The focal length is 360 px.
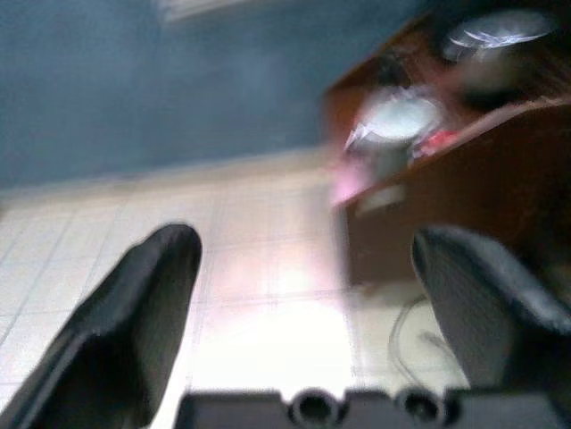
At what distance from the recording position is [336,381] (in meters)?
0.765

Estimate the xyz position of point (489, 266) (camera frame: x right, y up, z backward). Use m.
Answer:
(0.040, -0.011, -0.072)

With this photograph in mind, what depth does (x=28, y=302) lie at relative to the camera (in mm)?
1054

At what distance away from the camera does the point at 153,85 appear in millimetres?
1018

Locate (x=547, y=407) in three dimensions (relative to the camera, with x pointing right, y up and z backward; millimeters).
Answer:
(41, -31, -57)

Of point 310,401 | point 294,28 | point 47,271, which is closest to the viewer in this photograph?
point 310,401

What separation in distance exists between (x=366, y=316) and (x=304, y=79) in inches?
24.32

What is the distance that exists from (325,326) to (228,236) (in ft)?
1.267

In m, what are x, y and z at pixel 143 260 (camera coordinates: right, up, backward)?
(-0.030, -0.011, -0.077)

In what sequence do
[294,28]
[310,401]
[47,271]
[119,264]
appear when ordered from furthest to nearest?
[47,271]
[294,28]
[119,264]
[310,401]

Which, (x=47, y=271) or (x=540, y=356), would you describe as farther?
(x=47, y=271)

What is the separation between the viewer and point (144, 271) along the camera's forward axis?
7.3cm

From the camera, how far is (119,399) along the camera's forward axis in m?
0.069

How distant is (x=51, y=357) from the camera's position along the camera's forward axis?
6.5 cm

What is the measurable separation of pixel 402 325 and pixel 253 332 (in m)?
0.344

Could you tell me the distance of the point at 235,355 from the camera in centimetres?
83.7

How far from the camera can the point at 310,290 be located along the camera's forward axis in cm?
89.8

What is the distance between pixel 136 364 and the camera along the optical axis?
0.069m

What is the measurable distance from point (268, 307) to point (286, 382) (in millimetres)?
179

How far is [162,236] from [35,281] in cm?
127.0

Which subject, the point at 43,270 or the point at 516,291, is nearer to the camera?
the point at 516,291

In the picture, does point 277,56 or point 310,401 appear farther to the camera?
point 277,56

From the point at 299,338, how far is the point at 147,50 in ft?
2.667
